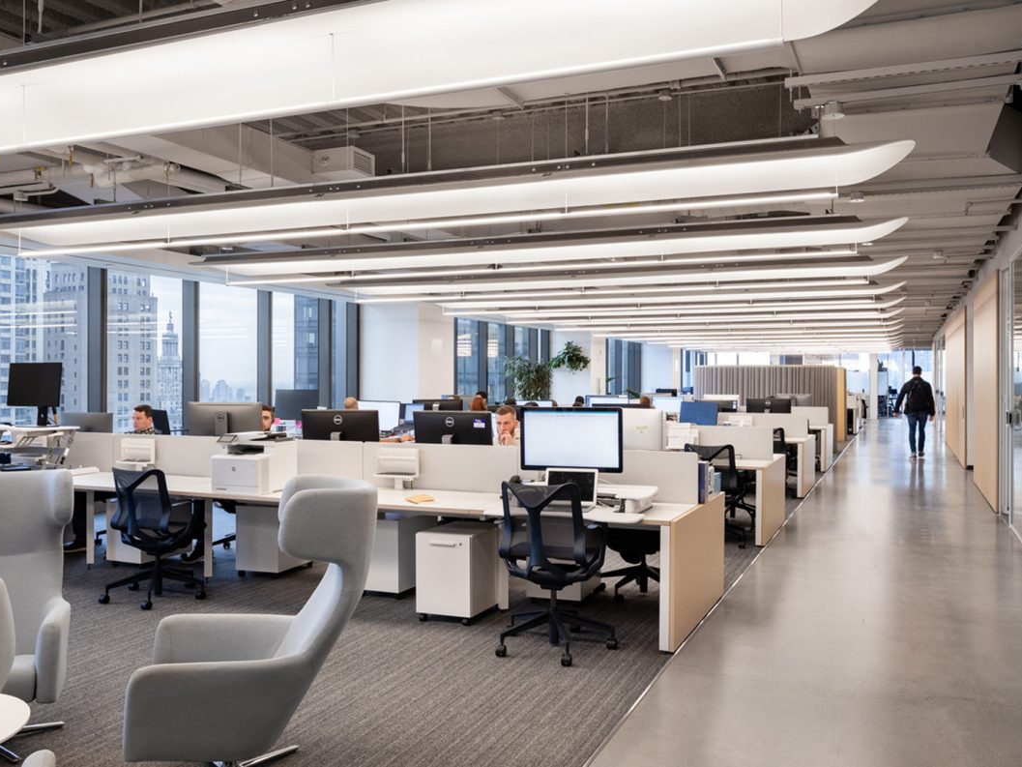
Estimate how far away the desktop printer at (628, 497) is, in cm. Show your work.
Endpoints: (597, 495), (655, 497)
Real size ≈ 33.2 cm
Size in the image = √((655 - 597)² + (497 - 495)²) = 58 px
Focal length ≈ 870 px
Distance = focal length · real size / size in the image = 870 · 33.2 / 58 = 498.0 cm
